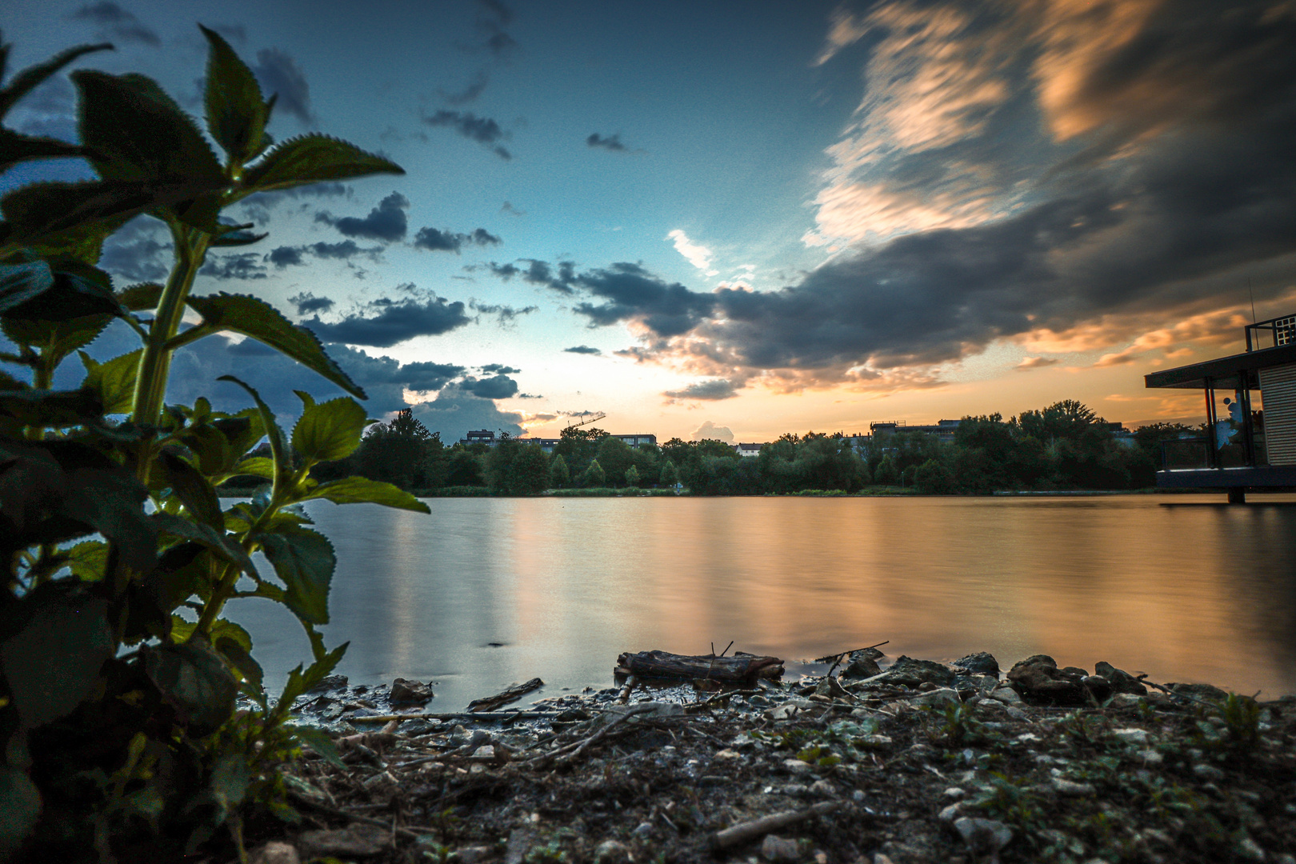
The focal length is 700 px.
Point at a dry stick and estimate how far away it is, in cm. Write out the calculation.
Location: (769, 824)
Endpoints: (710, 842), (840, 802)
Size in pixels = √((840 − 710)² + (842 − 802)²) = 136 px
Real size ≈ 15.7 cm
Distance from the camera = focal length × real size / size in pixels = 700 × 15.7 / 136 = 80.8 cm
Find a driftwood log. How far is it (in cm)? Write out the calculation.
Location: (698, 666)
Endpoints: (617, 663), (782, 669)
Size in pixels = √((782 − 617)² + (669 − 663)²) = 165 px
Real size ≈ 40.8 cm
Distance from the camera = focal length × real size / size in pixels = 700 × 40.8 / 165 = 173.1 cm
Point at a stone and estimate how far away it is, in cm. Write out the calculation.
Location: (913, 674)
Endpoints: (861, 682), (953, 671)
Size in pixels = √((953 − 861)² + (682 − 671)²) = 93 px
Real size ≈ 22.2 cm
Distance from the camera = focal length × real size / size in pixels = 700 × 22.2 / 93 = 167.1 cm
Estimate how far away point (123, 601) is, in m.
0.71
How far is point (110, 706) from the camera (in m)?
0.72
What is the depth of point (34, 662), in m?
0.64
